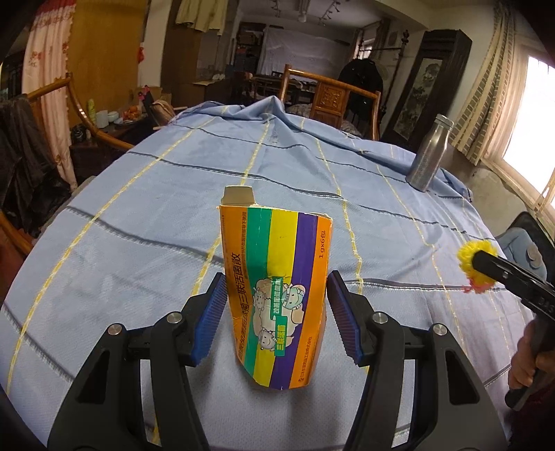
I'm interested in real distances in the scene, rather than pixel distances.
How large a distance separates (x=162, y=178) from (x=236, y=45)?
527.0 centimetres

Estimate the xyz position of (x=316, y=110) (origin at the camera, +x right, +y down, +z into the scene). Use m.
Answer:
(0.208, -0.609, 1.039)

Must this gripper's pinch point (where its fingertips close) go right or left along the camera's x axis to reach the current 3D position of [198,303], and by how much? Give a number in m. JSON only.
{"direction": "left", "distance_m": 0.036}

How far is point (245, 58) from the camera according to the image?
3.87m

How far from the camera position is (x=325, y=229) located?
0.351 feet

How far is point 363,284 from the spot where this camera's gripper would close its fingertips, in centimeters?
12.6

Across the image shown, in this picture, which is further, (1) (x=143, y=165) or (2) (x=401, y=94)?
(2) (x=401, y=94)

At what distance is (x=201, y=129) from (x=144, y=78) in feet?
7.10

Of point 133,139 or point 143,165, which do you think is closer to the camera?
point 143,165

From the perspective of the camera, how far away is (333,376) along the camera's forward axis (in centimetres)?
13.3

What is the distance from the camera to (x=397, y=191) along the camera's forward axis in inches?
16.72

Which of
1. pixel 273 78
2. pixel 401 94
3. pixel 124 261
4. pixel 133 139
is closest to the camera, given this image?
pixel 124 261

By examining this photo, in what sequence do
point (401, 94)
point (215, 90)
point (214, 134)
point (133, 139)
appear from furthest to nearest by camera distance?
1. point (215, 90)
2. point (401, 94)
3. point (133, 139)
4. point (214, 134)

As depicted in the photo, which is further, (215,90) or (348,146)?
(215,90)

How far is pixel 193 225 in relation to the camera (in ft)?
0.73

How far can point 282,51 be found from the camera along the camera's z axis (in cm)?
364.9

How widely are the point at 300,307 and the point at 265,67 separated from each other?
5185mm

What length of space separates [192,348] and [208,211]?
201mm

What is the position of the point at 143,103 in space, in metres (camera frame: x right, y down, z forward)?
(-0.872, -0.770, 1.025)

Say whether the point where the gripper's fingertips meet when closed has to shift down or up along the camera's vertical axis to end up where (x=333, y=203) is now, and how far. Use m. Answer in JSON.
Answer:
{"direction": "up", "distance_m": 0.063}

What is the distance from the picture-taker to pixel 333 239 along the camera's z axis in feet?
0.84

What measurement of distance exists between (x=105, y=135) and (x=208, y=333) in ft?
2.90

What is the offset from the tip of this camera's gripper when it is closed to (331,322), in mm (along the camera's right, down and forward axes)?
(48, 54, 39)

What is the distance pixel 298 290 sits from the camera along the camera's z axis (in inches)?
3.89

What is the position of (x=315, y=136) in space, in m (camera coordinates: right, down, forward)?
(0.105, -0.238, 0.559)

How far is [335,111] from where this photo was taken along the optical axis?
1032 mm

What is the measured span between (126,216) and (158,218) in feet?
0.14
